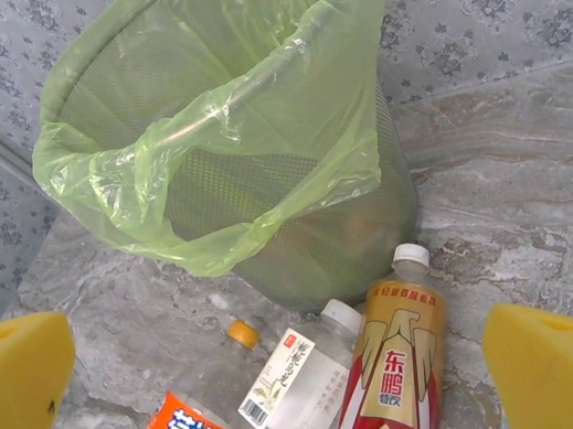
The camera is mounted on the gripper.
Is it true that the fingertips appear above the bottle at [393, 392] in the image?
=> Yes.
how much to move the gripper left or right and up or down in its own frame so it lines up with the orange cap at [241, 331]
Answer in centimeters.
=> 3.1 cm to the left; 24.7 cm down.
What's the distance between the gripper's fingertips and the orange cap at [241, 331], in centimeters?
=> 34.3 cm.
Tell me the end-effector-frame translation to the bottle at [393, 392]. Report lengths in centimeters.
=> 8.3 cm to the right; 19.7 cm down; 13.2 cm forward.
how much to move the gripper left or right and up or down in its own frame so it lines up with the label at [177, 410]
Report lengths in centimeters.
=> 8.1 cm to the left; 26.9 cm down.
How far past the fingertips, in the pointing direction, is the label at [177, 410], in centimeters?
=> 16.9 cm.
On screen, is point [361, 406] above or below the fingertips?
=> Below.
